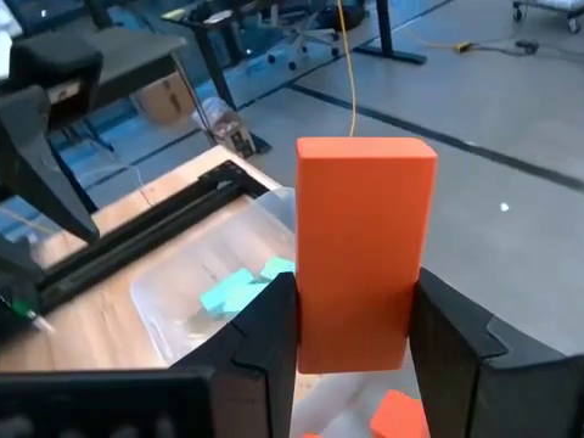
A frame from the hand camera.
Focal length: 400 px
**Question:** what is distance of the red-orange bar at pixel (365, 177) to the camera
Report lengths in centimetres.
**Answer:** 8.1

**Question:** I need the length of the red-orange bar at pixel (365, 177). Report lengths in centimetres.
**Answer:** 5.7

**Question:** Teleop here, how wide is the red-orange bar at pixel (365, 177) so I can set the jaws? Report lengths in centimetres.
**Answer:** 2.8

